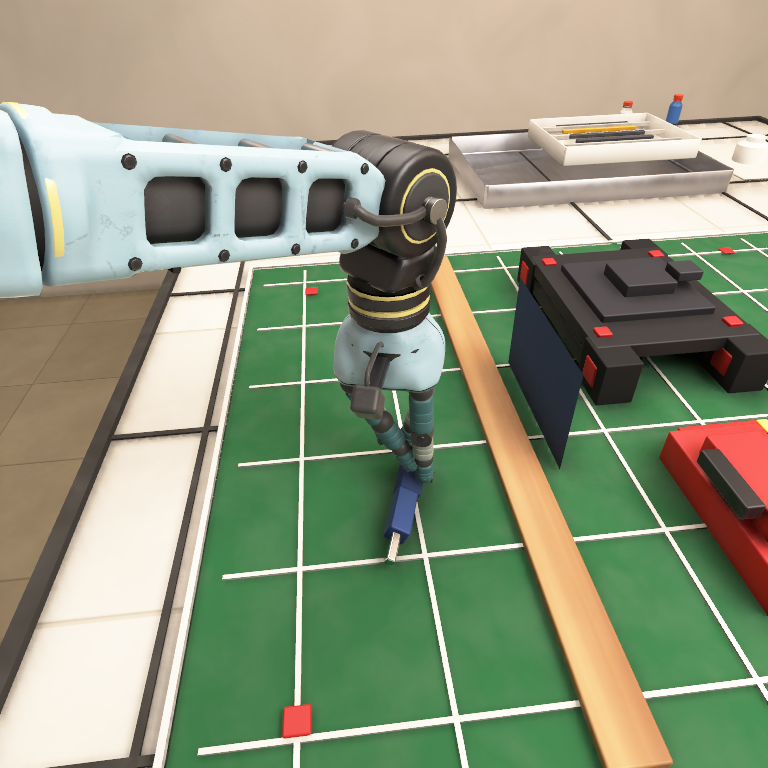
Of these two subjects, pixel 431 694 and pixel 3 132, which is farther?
pixel 431 694

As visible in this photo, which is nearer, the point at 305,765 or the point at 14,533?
the point at 305,765

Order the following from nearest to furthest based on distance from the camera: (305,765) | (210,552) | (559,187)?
(305,765), (210,552), (559,187)

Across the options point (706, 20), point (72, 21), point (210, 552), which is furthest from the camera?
point (706, 20)

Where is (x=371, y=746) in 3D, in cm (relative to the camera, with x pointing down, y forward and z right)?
(22.3, 33.8, -0.8)

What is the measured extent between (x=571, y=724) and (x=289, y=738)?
176 millimetres

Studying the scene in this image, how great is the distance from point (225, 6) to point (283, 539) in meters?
2.028

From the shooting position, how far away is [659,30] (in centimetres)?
203.3

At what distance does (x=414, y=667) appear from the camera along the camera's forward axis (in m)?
0.374

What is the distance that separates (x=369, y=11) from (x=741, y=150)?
1.415 metres

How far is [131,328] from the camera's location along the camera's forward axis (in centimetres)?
220.1

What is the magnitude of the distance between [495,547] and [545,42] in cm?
215.6

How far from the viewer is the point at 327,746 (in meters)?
0.338

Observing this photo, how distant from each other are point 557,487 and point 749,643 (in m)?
0.173

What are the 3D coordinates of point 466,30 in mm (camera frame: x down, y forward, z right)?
(-1265, 1969, 295)

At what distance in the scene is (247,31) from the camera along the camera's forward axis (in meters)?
1.903

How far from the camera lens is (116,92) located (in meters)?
1.974

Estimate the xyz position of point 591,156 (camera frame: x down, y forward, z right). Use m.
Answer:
(-0.434, 1.050, 0.396)

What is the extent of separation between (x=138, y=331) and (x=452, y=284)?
69.56 inches

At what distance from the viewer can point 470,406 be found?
585 mm

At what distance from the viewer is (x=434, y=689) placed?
363 mm

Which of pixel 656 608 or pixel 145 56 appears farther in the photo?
pixel 145 56

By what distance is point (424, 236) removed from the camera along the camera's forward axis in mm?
338
